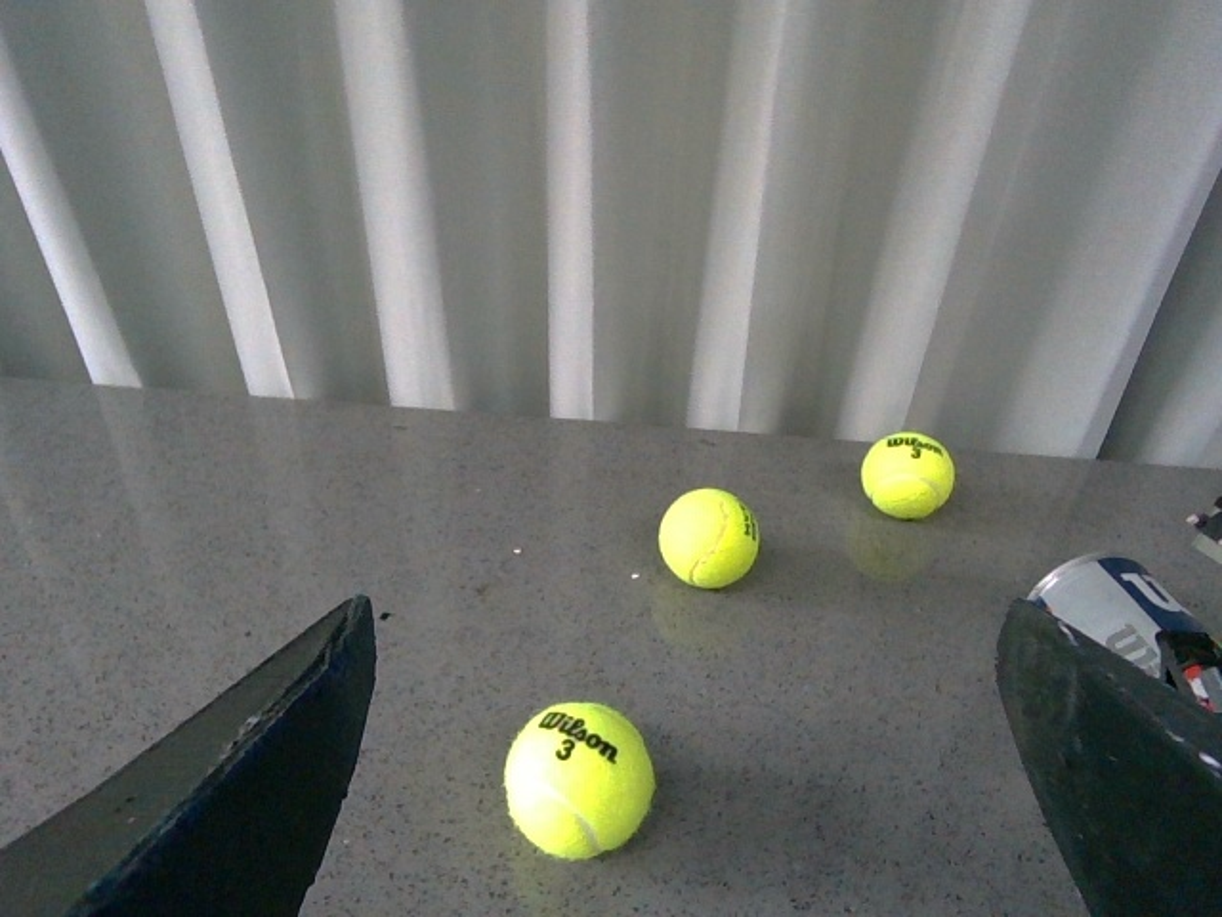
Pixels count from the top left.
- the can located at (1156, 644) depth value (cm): 32.5
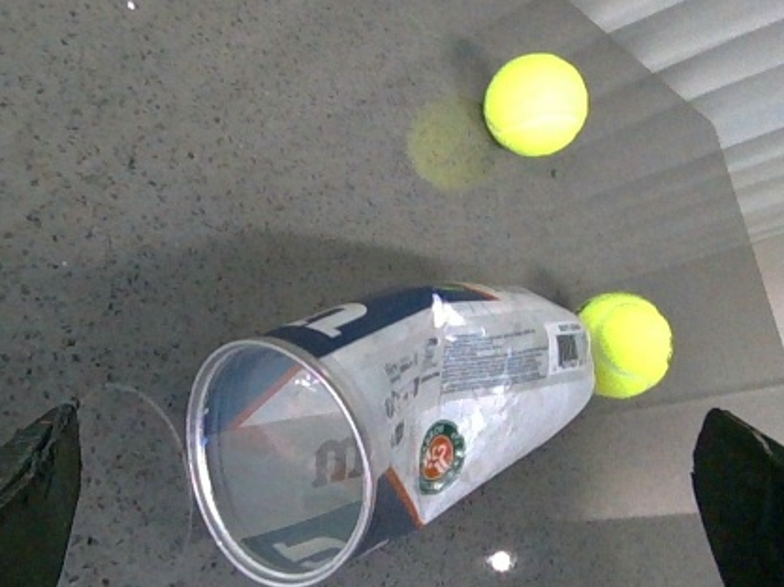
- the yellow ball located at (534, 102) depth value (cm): 48.3
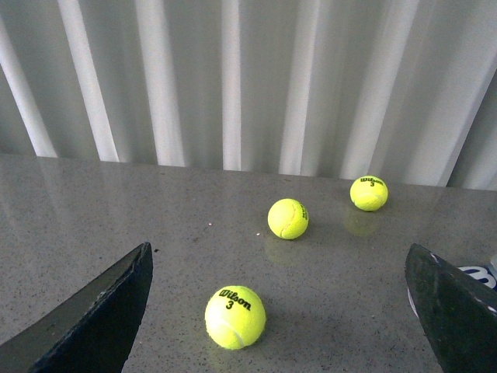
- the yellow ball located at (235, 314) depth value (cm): 32.2
